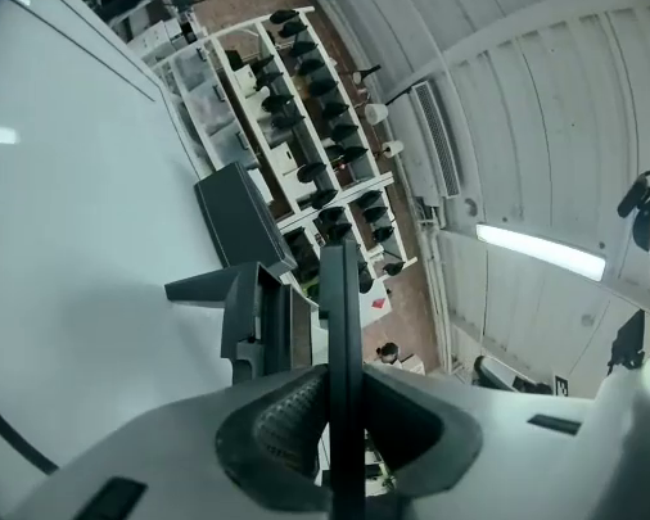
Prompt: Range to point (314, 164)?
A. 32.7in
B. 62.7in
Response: B.

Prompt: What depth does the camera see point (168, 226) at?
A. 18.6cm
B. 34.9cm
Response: A.

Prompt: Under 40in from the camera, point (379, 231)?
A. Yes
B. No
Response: B.

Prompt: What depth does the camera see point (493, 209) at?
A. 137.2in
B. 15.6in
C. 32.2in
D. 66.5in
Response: D.

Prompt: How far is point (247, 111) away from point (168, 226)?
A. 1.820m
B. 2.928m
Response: A.

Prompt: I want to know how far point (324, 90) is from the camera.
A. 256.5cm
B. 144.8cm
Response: B.

